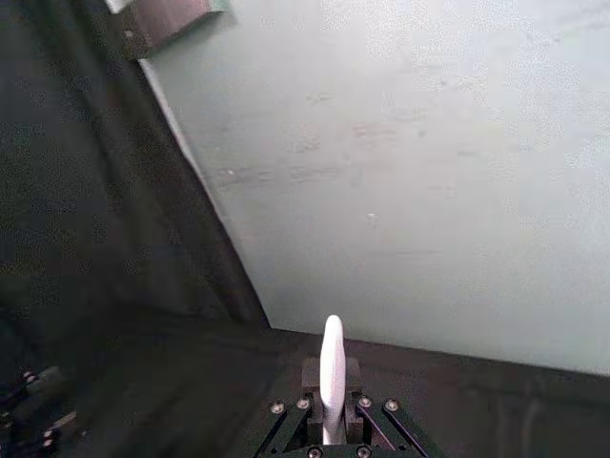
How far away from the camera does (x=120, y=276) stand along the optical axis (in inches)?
35.38

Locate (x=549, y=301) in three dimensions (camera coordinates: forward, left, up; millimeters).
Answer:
(658, -433, -127)

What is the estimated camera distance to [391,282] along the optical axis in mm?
810

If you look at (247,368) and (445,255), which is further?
(445,255)

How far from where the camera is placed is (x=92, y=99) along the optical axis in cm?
80.0

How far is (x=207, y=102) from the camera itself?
813 millimetres

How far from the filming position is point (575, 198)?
55.8cm

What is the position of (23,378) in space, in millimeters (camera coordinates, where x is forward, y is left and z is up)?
(431, 325, -172)

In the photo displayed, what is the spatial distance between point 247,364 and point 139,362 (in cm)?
22.1

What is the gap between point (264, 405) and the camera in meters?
0.450

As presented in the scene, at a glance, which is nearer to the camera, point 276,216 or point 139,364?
point 139,364

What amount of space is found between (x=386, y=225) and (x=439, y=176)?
14.9 centimetres

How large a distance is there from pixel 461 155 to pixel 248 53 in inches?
16.89

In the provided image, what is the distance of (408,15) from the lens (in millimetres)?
547

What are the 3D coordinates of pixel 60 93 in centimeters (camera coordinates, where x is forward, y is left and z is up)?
(76.4, 50.2, 28.2)

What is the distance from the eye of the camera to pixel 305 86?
2.235 feet

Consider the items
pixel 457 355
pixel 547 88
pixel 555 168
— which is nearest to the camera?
pixel 457 355

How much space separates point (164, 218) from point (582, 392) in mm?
856

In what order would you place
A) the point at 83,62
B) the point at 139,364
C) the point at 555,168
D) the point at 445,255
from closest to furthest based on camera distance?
the point at 555,168 → the point at 139,364 → the point at 445,255 → the point at 83,62

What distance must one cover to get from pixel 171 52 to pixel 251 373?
0.672m

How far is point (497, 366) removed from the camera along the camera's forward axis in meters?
0.377

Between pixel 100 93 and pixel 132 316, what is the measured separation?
1.588 ft

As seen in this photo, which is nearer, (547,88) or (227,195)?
(547,88)
